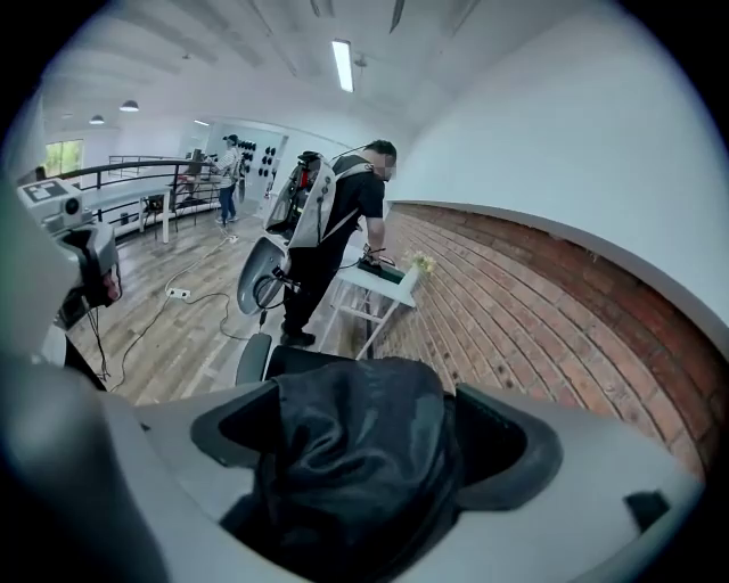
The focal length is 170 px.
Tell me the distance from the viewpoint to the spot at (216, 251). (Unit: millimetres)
1775 millimetres

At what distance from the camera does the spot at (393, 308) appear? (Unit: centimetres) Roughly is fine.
118 centimetres

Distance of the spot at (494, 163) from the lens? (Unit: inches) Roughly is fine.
23 inches

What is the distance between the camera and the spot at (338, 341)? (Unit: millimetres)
1574 millimetres

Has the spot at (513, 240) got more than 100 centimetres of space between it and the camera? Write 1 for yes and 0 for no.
0

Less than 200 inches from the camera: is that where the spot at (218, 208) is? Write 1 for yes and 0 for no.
1

